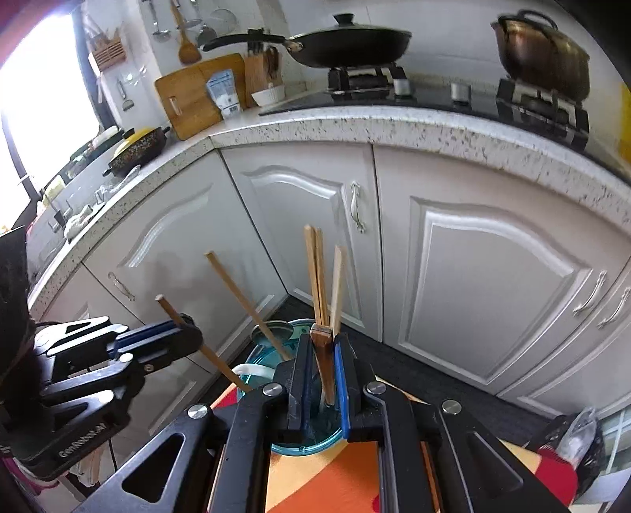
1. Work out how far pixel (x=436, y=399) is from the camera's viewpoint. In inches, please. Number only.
25.1
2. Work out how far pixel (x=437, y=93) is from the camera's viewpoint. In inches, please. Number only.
12.6
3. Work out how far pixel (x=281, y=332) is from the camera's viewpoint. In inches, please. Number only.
8.5
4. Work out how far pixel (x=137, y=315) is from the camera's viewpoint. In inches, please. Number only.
20.9
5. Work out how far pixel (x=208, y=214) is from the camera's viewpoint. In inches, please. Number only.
24.3
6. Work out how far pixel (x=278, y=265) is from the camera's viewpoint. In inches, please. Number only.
34.7
